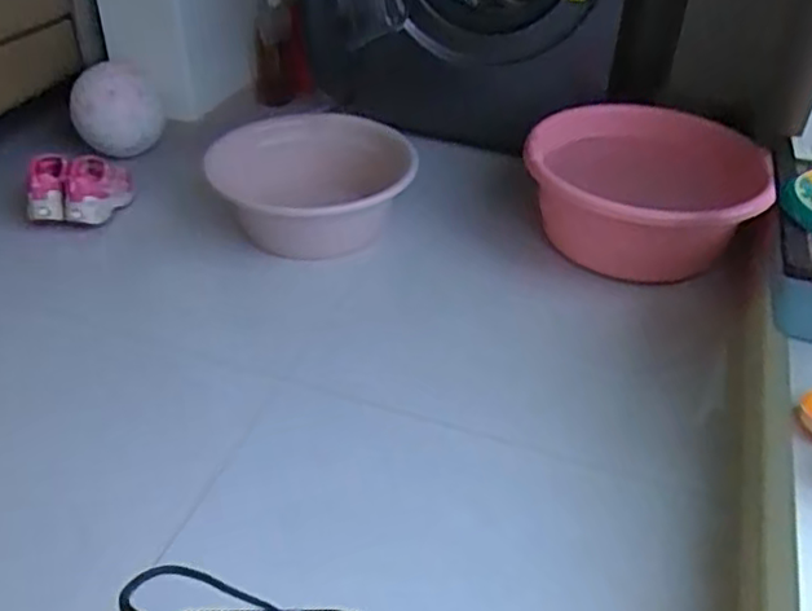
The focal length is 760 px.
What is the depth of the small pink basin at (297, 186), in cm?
151.6
